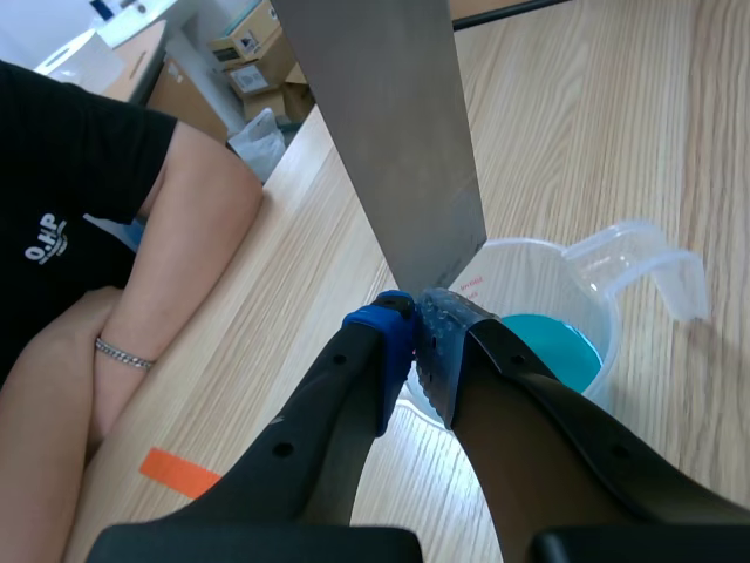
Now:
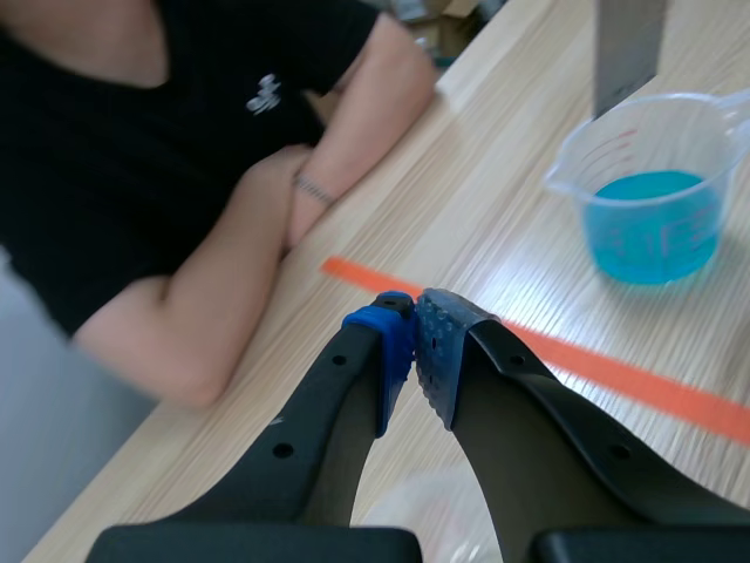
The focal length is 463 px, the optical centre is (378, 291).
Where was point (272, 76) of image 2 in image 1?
[51, 217]
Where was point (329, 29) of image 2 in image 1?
[111, 152]
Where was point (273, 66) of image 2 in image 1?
[53, 202]
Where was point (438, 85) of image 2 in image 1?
[266, 188]
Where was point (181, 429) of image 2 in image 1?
out of view
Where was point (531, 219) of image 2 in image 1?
hidden
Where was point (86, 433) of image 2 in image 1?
out of view
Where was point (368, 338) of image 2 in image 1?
on the gripper
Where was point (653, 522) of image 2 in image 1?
on the gripper
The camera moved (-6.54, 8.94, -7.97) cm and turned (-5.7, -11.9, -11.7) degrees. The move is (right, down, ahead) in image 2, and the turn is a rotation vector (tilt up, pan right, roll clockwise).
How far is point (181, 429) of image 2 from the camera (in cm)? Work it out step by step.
Same point in image 1: out of view, so can't triangulate
Depth by eye ≈ 41.8 cm
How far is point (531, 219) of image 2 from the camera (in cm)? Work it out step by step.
Same point in image 1: hidden, so can't triangulate
Depth by eye ≈ 37.6 cm
